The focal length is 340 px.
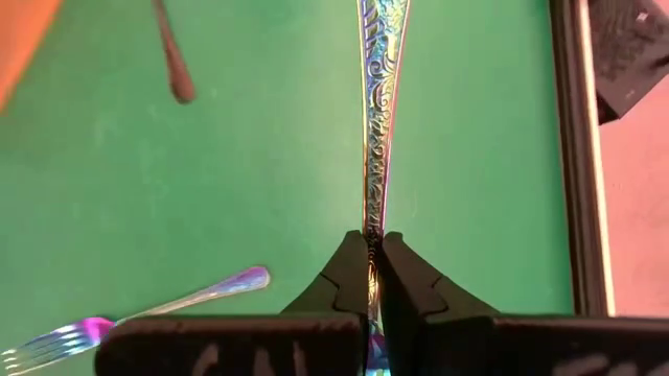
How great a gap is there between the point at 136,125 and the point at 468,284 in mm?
350

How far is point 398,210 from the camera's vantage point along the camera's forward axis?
12.93 inches

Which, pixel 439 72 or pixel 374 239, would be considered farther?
pixel 439 72

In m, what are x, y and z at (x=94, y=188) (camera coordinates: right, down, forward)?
(-0.218, -0.001, 0.300)

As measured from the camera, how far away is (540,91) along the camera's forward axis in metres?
0.36

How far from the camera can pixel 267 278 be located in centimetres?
30.8

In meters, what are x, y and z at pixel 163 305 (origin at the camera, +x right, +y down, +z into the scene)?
(-0.154, 0.103, 0.296)

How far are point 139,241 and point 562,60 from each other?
464 millimetres

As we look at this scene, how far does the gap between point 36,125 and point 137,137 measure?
0.288 ft

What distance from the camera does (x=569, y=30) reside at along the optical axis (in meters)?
0.36

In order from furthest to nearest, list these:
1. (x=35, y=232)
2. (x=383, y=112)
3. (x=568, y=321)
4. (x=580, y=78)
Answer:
(x=580, y=78)
(x=35, y=232)
(x=383, y=112)
(x=568, y=321)

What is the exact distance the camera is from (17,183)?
0.29 m

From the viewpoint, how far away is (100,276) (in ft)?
0.96

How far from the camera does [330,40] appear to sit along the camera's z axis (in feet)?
1.11

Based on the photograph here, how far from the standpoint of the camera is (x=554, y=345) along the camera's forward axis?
3.4 cm

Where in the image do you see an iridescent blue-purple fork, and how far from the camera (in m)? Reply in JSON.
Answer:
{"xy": [375, 115], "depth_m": 0.093}

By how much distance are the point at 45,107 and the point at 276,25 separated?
225 mm

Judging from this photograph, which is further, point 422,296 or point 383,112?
point 383,112
